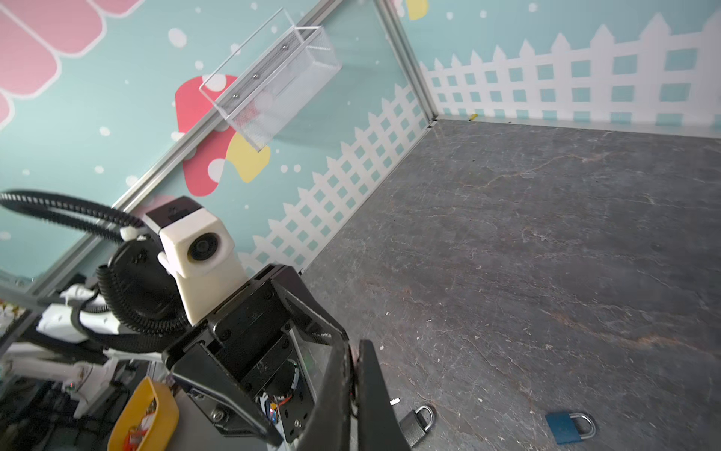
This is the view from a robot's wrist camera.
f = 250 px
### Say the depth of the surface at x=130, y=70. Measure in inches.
approx. 19.7 inches

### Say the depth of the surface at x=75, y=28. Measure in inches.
approx. 17.7 inches

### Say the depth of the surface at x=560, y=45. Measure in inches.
approx. 18.2 inches

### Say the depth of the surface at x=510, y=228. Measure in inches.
approx. 17.9 inches

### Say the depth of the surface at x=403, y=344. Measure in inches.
approx. 17.6 inches

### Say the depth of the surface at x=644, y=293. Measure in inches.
approx. 12.2 inches

